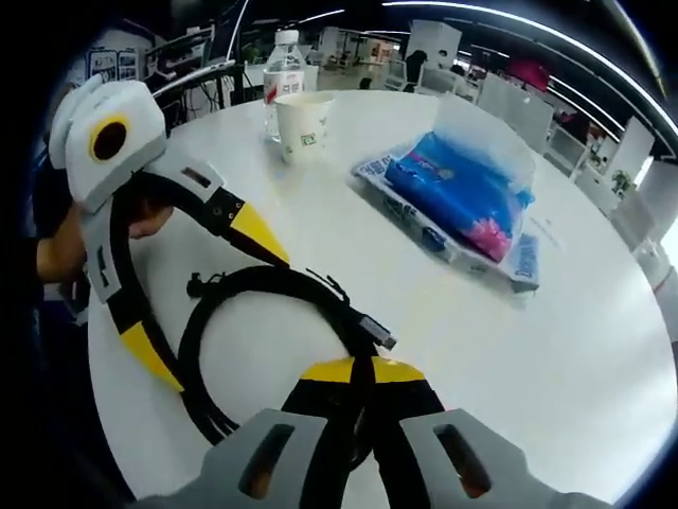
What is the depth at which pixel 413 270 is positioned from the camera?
0.588 feet

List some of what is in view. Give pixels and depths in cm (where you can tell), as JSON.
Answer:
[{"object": "cable", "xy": [265, 278]}, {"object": "paper cup", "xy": [302, 125], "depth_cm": 20.7}, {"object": "water bottle", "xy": [283, 58]}, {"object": "blue tissue pack", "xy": [467, 191], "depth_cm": 17.4}]

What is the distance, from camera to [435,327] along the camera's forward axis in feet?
0.496

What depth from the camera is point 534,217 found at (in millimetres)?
266

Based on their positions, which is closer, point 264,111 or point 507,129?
point 507,129

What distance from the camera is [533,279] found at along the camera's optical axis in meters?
0.150

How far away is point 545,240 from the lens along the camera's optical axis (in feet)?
0.780

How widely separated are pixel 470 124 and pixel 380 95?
1.974ft

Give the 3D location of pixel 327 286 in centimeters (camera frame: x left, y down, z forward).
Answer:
(2.2, 2.0, 16.1)

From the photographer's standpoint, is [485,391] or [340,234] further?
[340,234]

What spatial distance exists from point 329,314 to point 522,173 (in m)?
0.190

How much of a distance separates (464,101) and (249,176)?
24.4 centimetres

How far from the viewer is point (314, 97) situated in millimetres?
223

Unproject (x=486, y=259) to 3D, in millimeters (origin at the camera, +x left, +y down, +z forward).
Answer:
(-106, 0, 165)

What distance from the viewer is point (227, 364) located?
0.117 metres

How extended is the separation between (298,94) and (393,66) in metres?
3.399

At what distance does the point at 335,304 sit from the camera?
0.146m

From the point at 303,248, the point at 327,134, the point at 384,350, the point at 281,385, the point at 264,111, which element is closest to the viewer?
the point at 281,385
